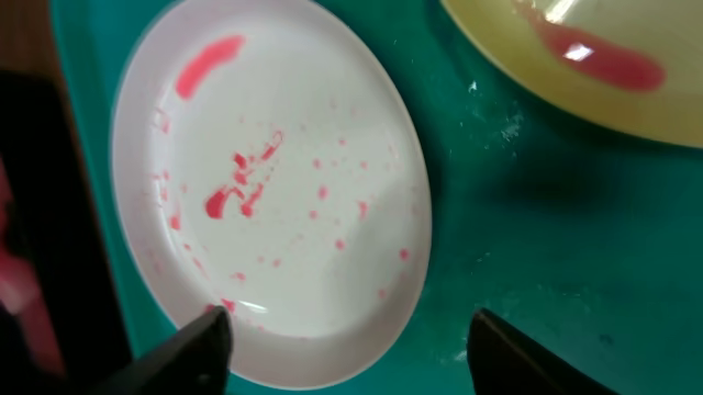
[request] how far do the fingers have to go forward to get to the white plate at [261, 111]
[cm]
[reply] 10.0
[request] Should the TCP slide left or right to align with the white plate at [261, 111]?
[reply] left
